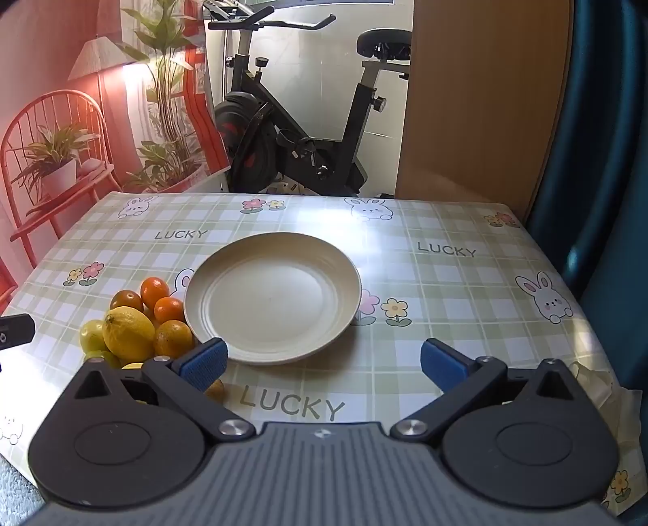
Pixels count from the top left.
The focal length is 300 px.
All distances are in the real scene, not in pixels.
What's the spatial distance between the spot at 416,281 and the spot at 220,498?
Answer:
34.9 cm
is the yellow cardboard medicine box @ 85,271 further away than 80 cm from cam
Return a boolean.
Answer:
I can't answer that: there isn't a yellow cardboard medicine box in the photo.
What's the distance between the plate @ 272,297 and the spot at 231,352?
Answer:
8.9 cm
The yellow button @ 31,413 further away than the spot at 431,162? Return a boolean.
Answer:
I don't see a yellow button.
